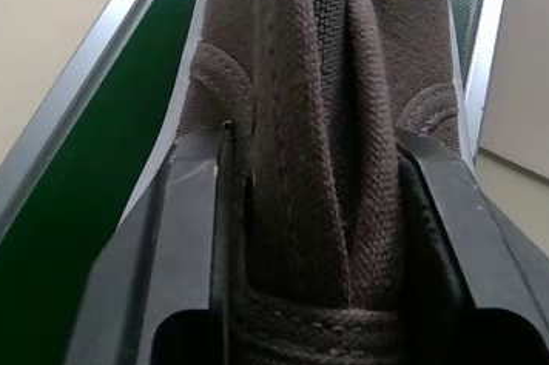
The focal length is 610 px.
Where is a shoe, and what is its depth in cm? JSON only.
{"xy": [323, 54], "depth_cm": 8.0}
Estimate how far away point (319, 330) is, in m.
0.068
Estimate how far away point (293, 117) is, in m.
0.072
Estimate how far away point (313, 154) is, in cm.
7.1
